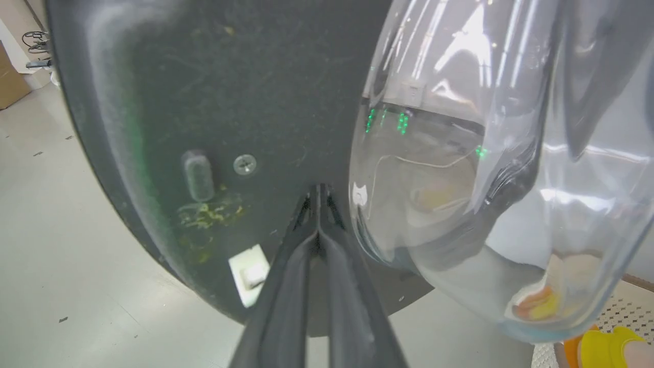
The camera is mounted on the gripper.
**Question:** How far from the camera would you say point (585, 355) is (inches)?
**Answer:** 13.8

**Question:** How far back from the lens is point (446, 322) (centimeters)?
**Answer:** 50.3

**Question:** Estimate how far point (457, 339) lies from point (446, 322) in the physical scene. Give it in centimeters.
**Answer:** 3.5

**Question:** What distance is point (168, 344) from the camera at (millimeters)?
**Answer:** 520

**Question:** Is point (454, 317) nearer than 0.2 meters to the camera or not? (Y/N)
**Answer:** N.

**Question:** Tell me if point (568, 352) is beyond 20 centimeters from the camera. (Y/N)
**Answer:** Y.

